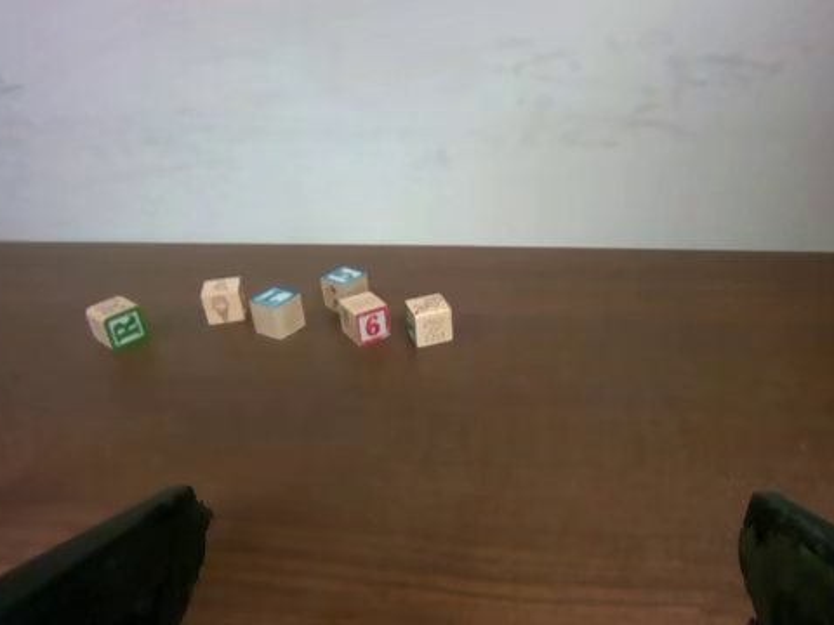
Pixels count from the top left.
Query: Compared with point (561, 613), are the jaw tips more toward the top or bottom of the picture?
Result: The jaw tips are closer to the top edge than point (561, 613).
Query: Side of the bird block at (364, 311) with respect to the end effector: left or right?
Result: Going by the photo, left.
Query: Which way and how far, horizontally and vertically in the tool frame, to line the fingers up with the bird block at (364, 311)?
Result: Move the gripper 8.5 centimeters to the left and 11.5 centimeters down.
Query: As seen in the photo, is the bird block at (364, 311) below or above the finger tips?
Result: The bird block at (364, 311) appears above the finger tips in the photo.
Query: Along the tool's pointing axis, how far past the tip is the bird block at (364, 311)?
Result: It's 33.2 centimeters.
